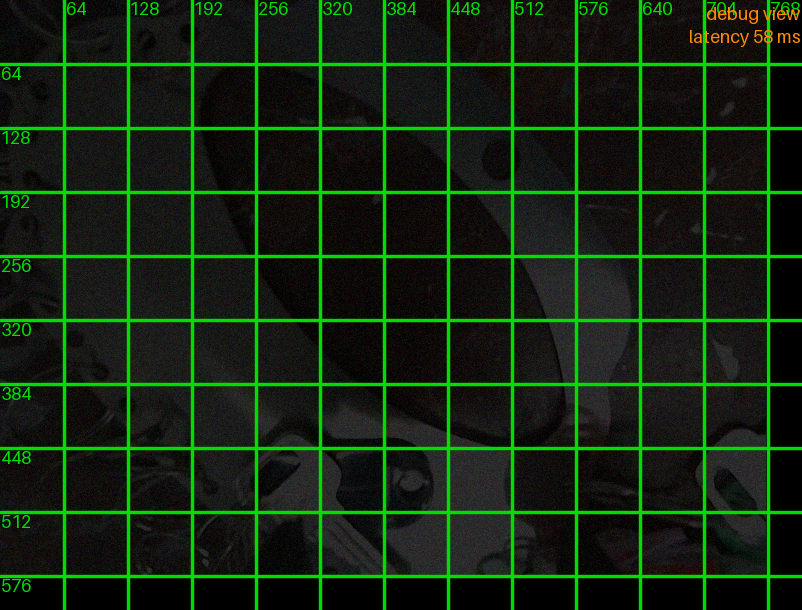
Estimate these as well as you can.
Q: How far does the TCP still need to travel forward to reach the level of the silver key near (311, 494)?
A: ~1.2 in.
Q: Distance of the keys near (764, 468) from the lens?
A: ~5.3 in.
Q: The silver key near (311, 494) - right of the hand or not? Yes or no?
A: No.
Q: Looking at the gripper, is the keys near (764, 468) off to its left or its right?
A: Right.
